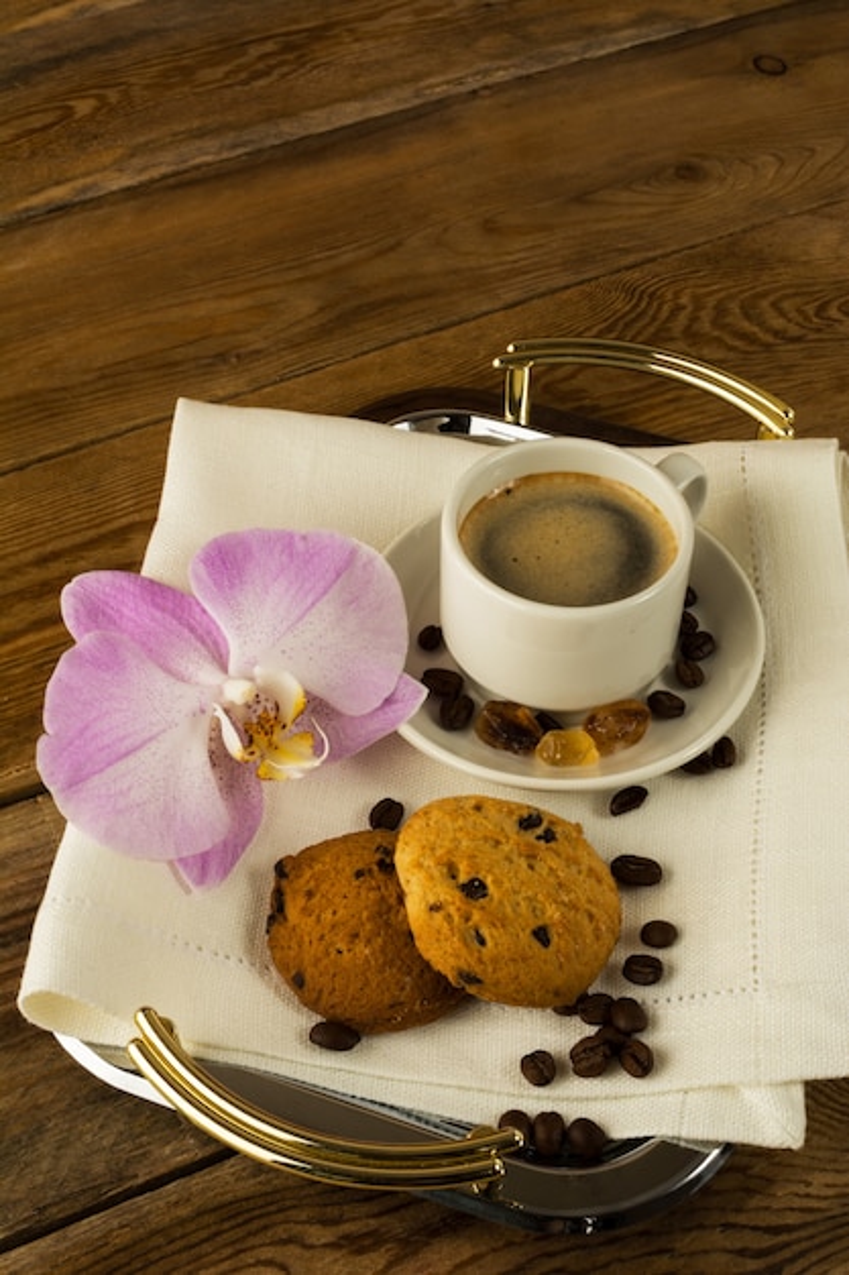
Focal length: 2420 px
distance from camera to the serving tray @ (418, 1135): 28.0 inches
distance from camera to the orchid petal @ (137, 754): 29.6 inches
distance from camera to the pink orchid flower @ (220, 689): 30.4 inches
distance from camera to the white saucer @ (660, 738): 30.7 inches
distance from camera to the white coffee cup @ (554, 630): 29.6 inches
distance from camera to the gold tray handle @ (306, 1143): 26.5 inches
